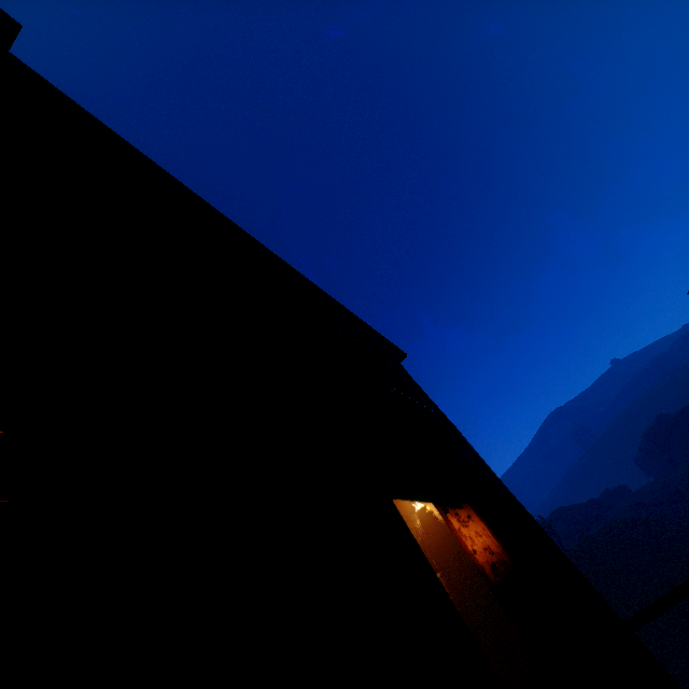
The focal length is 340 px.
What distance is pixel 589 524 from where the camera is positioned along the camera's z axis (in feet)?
123

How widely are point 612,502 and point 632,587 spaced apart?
26.4 metres

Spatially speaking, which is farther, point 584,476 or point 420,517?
point 584,476

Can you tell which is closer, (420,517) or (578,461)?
(420,517)

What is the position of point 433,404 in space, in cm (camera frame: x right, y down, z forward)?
(185, 124, 716)

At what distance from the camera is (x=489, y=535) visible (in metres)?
3.09

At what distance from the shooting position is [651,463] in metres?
46.2

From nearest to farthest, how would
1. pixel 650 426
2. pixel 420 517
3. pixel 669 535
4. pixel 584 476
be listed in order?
pixel 420 517, pixel 669 535, pixel 650 426, pixel 584 476

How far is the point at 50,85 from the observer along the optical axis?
3293 millimetres

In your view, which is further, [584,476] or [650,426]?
[584,476]

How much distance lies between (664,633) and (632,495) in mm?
26437

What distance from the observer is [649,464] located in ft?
152

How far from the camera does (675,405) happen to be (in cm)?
5803

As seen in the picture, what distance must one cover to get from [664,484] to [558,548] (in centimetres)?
4388

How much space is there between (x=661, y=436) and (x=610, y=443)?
26.4 m

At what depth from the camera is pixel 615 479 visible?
6281cm

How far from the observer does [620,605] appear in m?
18.6

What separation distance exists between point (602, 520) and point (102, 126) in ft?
161

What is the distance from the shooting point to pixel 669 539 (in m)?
23.4

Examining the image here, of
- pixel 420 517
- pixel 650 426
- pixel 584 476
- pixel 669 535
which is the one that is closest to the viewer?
pixel 420 517

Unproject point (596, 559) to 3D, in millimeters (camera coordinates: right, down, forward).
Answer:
(17187, 14622, 23453)

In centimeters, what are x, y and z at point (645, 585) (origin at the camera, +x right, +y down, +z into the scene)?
(1733, 1386, 1984)

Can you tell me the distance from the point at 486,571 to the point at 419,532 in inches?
149
